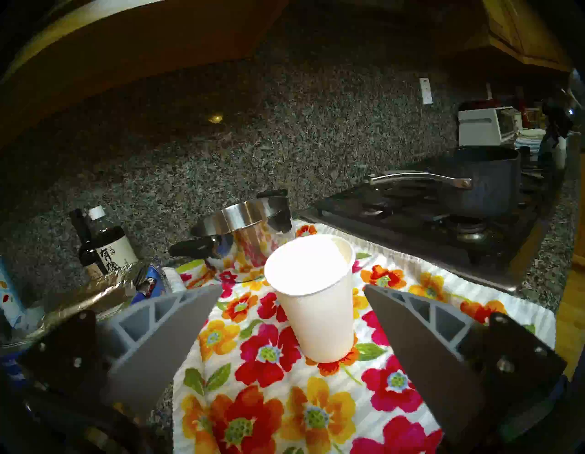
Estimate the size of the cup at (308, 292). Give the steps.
Actual span ≈ 12.3 cm
Edges: (307, 357), (310, 235)
Apparent span = sqrt((310 - 307)^2 + (357 - 235)^2) = 122 px
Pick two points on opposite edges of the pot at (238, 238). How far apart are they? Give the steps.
Actual span ≈ 17.0 cm
Edges: (192, 258), (292, 227)
Apparent span = sqrt((292 - 192)^2 + (258 - 227)^2) = 105 px
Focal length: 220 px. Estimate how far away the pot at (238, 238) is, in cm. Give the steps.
Depth = focal length * actual span / apparent span = 220 * 17.0 / 105 = 35.6 cm
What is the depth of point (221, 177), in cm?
58.1
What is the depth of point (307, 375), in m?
0.203
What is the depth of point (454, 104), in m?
0.967
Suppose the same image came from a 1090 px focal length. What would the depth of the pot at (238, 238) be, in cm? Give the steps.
Depth = focal length * actual span / apparent span = 1090 * 17.0 / 105 = 176.5 cm
